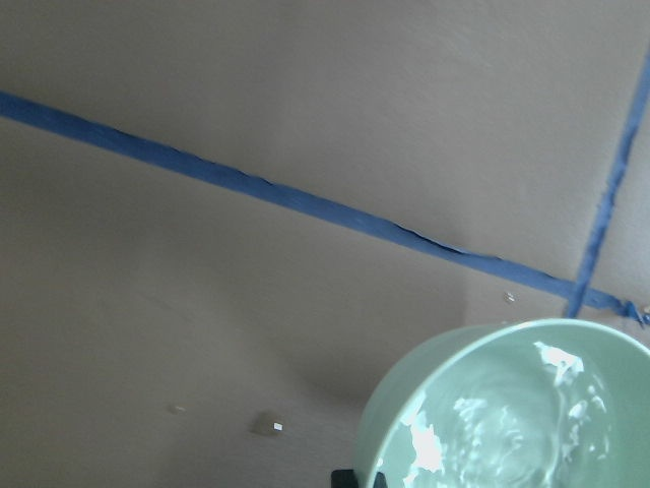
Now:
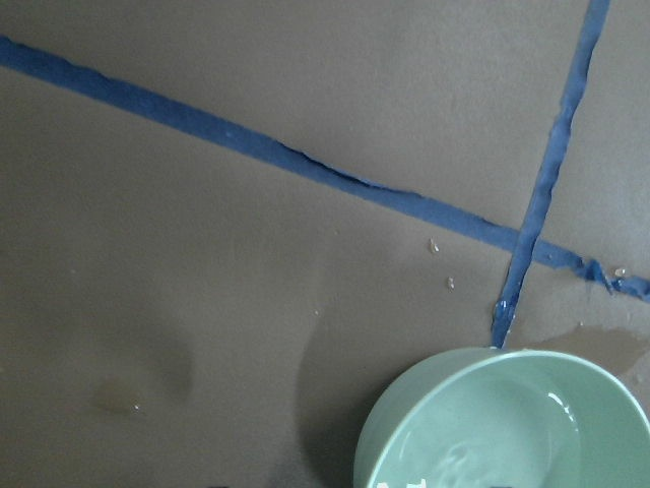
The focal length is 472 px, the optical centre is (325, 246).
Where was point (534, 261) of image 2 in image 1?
[584, 305]
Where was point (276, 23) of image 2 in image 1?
[395, 133]
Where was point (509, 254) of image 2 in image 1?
[565, 300]
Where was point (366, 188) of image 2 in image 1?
[460, 256]
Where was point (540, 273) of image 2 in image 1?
[588, 313]
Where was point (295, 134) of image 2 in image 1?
[408, 217]
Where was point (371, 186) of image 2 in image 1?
[463, 254]
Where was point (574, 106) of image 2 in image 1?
[616, 182]
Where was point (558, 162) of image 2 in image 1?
[603, 227]
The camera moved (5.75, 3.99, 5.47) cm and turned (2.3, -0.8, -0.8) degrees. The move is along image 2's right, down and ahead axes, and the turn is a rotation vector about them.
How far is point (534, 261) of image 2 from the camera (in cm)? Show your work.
Match in image 1: (584, 305)
Lens distortion: small
Corrected for the turn = (584, 305) rotated by (-2.3, 0.8, 0.8) degrees = (593, 329)
Parallax in y = 329 - 261 = 68 px
Pixels from centre = 329 - 246 = 83 px
Depth = (focal length · move down - pixels from centre · move ahead) / parallax = (472 · 3.99 - 83 · 5.47) / 68 = (1883.28 - 454.01) / 68 = 1429.27 / 68 = 21.0 cm
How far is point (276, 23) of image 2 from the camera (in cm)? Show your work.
Match in image 1: (395, 133)
Lens distortion: small
Corrected for the turn = (395, 133) rotated by (-2.3, 0.8, 0.8) degrees = (403, 154)
Parallax in y = 154 - 23 = 131 px
Pixels from centre = 154 - 246 = -92 px
Depth = (focal length · move down - pixels from centre · move ahead) / parallax = (472 · 3.99 - (-92) · 5.47) / 131 = (1883.28 - (-503.24)) / 131 = 2386.52 / 131 = 18.2 cm
